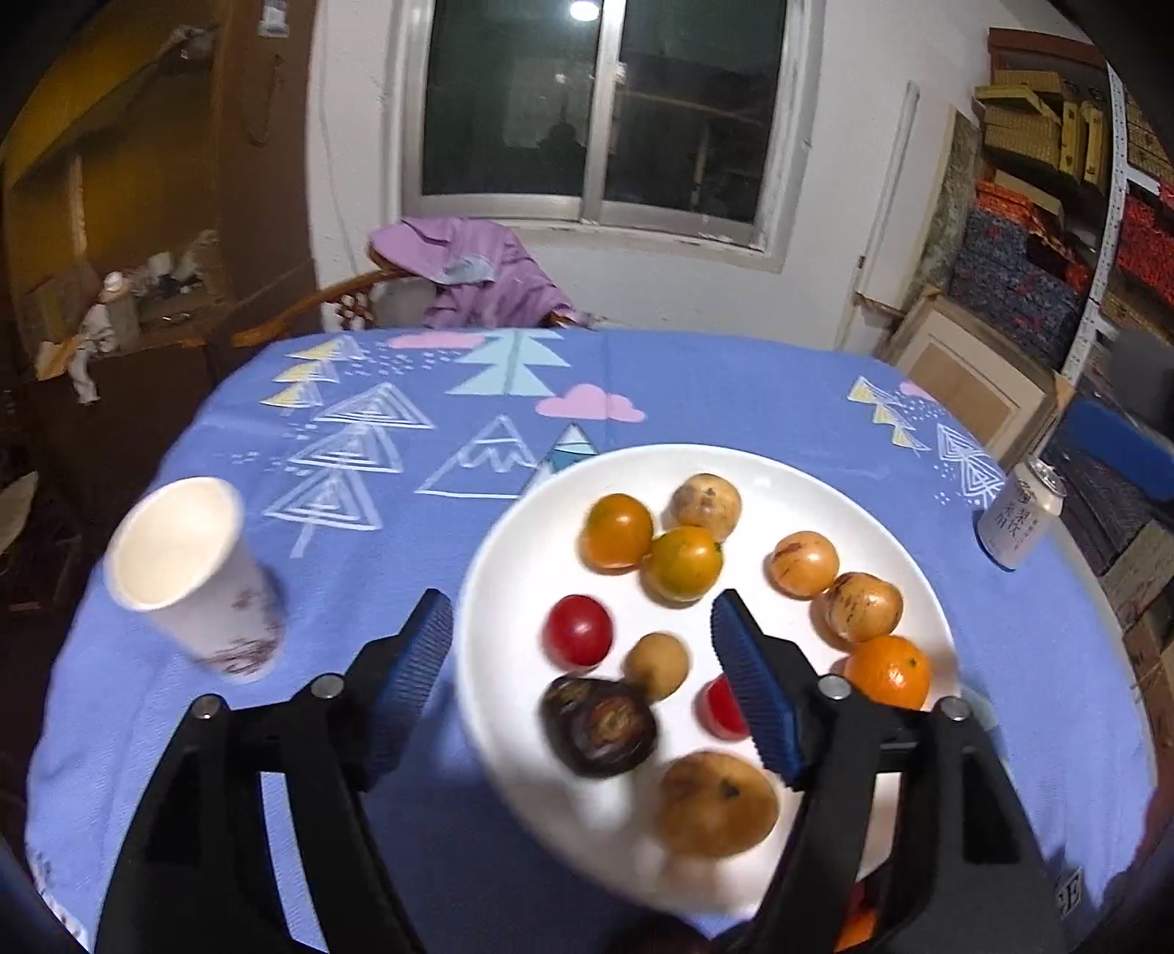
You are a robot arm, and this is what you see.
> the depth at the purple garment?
about 33.9 inches
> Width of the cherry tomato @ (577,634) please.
about 1.2 inches
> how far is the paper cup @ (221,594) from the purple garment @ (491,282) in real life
about 34.0 inches
